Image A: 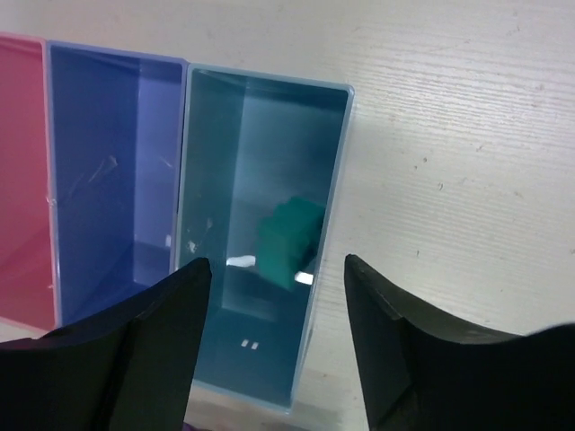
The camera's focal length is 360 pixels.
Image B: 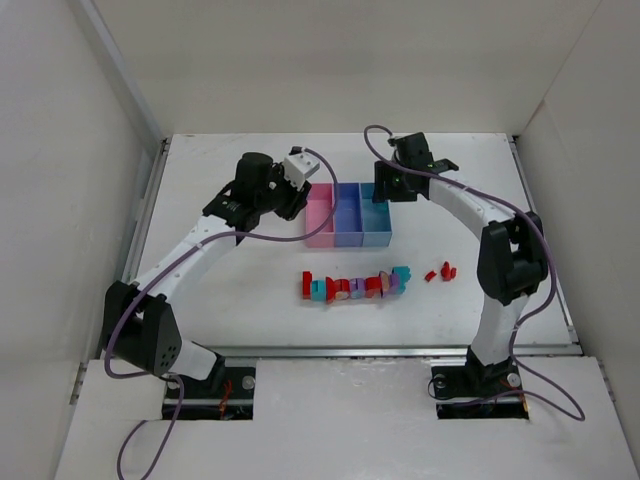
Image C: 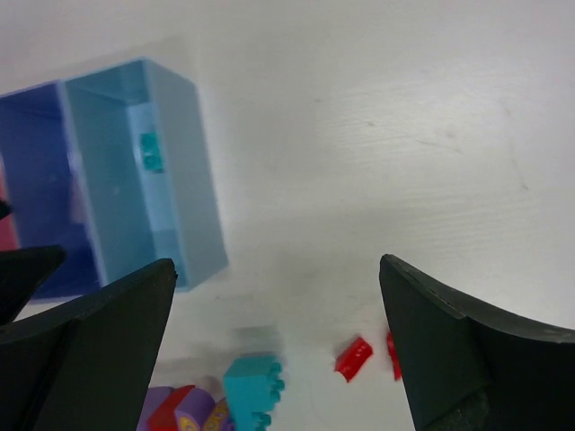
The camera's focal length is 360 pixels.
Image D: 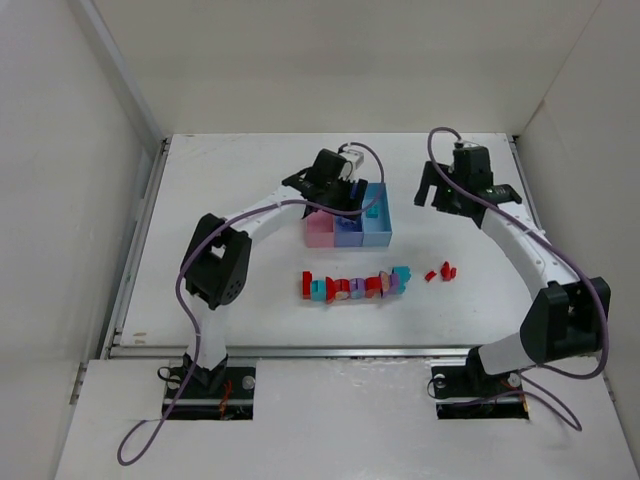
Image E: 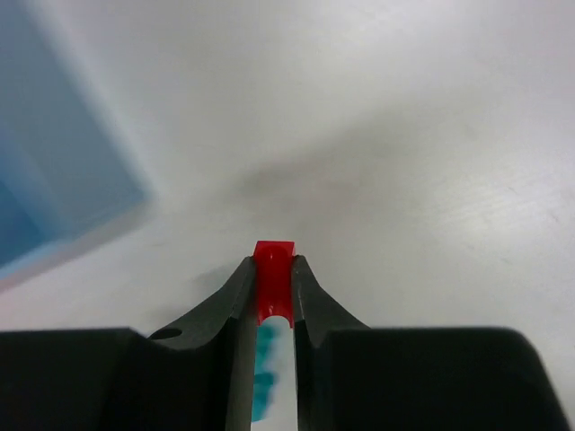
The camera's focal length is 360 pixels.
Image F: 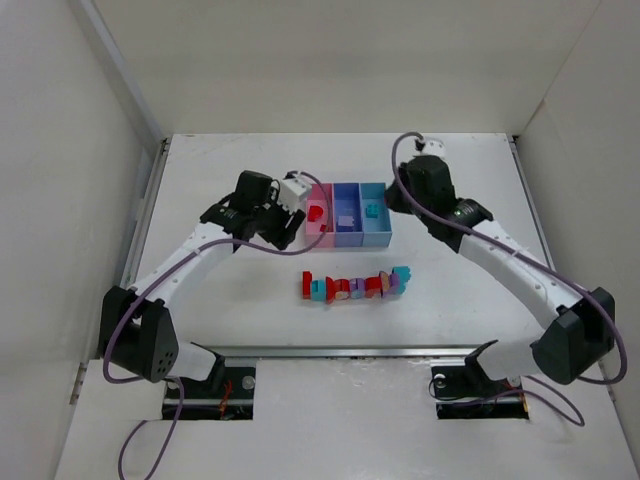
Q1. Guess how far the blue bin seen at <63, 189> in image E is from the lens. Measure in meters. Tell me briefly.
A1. It's 0.177m away.

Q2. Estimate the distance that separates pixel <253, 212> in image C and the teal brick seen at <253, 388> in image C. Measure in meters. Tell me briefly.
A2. It's about 0.145m.

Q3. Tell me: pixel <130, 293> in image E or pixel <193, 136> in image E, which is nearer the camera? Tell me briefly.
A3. Pixel <193, 136> in image E is closer.

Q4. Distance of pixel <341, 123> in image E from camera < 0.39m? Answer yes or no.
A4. yes

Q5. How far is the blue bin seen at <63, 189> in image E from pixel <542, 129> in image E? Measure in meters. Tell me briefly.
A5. Close to 0.231m.

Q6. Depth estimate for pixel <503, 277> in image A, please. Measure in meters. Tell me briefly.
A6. Roughly 0.219m from the viewpoint.

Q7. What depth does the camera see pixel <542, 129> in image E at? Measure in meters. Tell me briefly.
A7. I'd say 0.159m.

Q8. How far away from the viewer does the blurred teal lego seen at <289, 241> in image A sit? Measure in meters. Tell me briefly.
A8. Depth: 0.216m.

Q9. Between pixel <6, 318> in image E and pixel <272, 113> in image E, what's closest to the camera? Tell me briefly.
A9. That's pixel <272, 113> in image E.

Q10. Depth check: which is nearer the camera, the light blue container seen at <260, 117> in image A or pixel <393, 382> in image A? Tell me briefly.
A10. Pixel <393, 382> in image A, by the look of it.

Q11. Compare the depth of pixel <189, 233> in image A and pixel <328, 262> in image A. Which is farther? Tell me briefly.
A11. Pixel <328, 262> in image A sits farther back.

